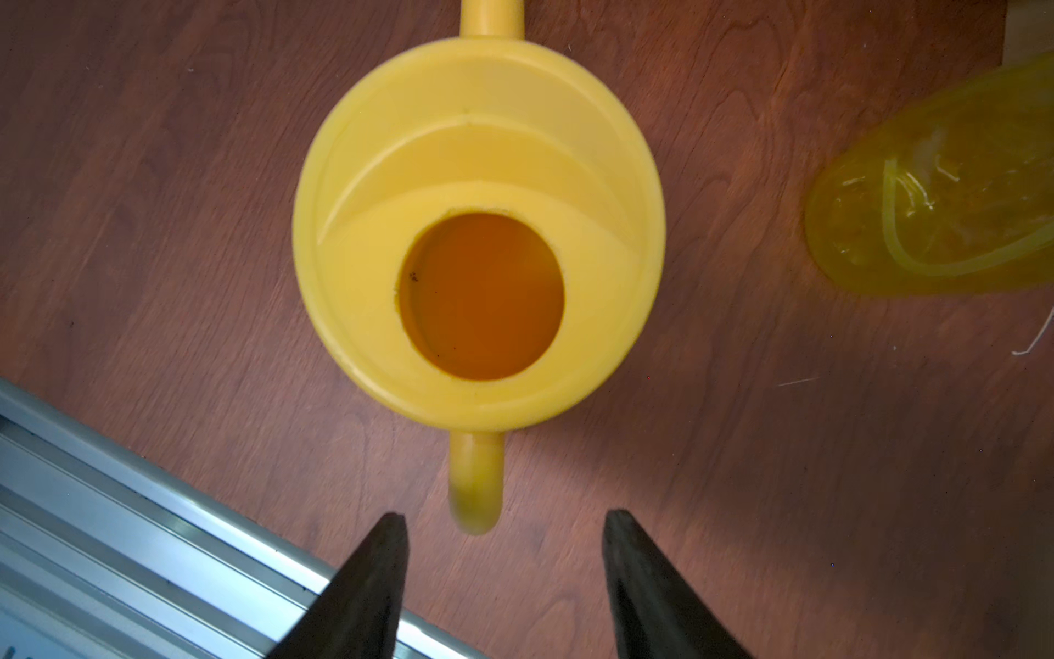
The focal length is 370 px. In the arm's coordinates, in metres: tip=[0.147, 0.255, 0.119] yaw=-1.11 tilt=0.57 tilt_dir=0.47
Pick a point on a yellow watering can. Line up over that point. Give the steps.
Yellow watering can: pixel (481, 218)
Spot straight below the gripper: (512, 443)
Error right in the picture: about -0.009 m
Error up in the picture: about 0.077 m
Picture right, in the arm's axes = (cos(yaw), sin(yaw)) = (cos(-1.11), sin(-1.11)) = (0.445, -0.896)
Picture up, in the arm's axes = (-sin(yaw), cos(yaw)) = (0.896, 0.445)
Move = error right * picture right + error up * picture up = -0.009 * (0.445, -0.896) + 0.077 * (0.896, 0.445) = (0.065, 0.042) m
Target = tip + move = (0.147, 0.255) + (0.065, 0.042) = (0.212, 0.297) m
Distance to move = sqrt(0.065^2 + 0.042^2) = 0.077 m
Lined up before the move (within 0.02 m)? 0.077 >= 0.02, so no
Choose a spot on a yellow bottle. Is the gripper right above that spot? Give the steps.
Yellow bottle: pixel (931, 207)
Spot straight below the gripper: (512, 443)
Error right in the picture: about 0.186 m
Error up in the picture: about 0.107 m
Picture right, in the arm's axes = (cos(yaw), sin(yaw)) = (cos(-1.11), sin(-1.11)) = (0.445, -0.896)
Picture up, in the arm's axes = (-sin(yaw), cos(yaw)) = (0.896, 0.445)
Move = error right * picture right + error up * picture up = 0.186 * (0.445, -0.896) + 0.107 * (0.896, 0.445) = (0.179, -0.119) m
Target = tip + move = (0.147, 0.255) + (0.179, -0.119) = (0.326, 0.136) m
Distance to move = sqrt(0.179^2 + (-0.119)^2) = 0.215 m
Lined up (within 0.02 m)? 0.215 >= 0.02, so no
